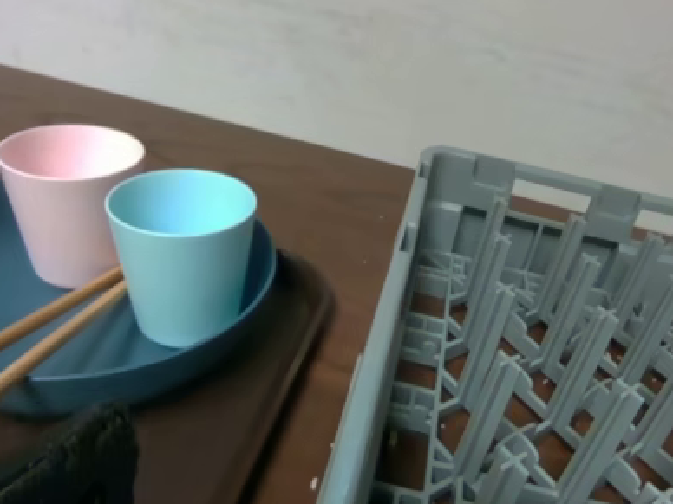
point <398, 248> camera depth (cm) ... 27.8
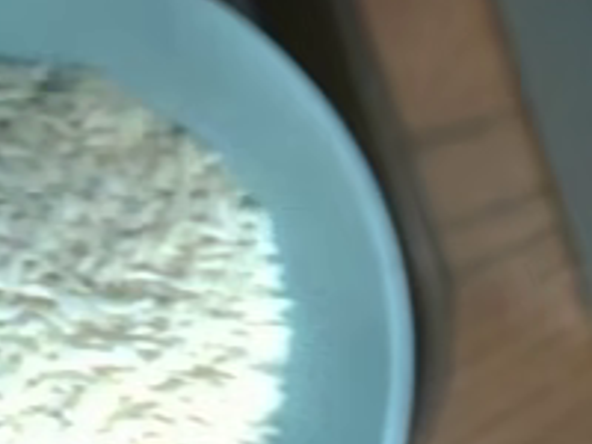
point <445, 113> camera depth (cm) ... 19.2
